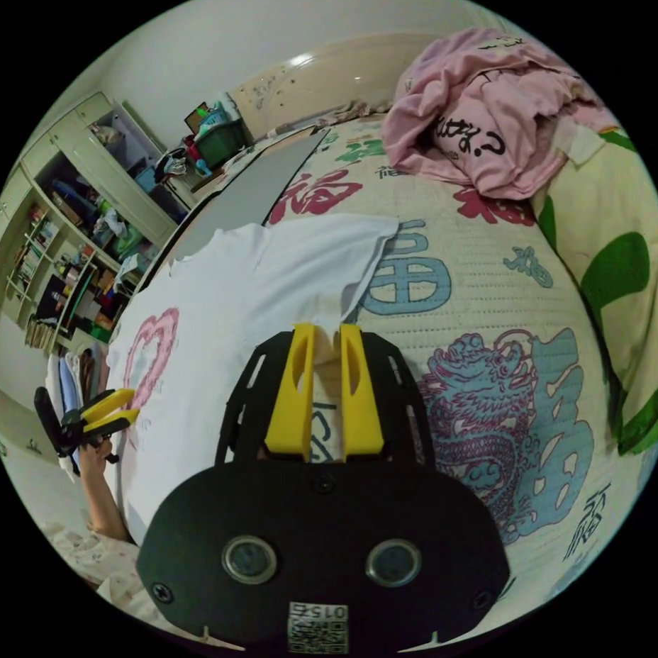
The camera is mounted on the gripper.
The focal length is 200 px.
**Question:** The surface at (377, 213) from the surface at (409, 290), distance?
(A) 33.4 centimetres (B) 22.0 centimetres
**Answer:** (B) 22.0 centimetres

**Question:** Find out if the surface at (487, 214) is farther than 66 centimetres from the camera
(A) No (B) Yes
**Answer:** (A) No

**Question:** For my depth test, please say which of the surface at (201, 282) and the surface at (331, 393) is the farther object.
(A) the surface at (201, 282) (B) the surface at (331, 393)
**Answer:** (A) the surface at (201, 282)

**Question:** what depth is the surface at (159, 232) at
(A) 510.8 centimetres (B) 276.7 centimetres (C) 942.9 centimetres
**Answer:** (B) 276.7 centimetres

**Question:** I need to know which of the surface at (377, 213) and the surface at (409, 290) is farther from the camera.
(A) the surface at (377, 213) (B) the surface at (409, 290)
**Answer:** (A) the surface at (377, 213)

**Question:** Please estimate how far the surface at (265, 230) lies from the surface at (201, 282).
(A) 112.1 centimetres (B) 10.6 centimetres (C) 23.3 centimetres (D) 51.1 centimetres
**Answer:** (C) 23.3 centimetres

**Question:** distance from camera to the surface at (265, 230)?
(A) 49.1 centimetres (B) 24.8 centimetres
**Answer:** (A) 49.1 centimetres

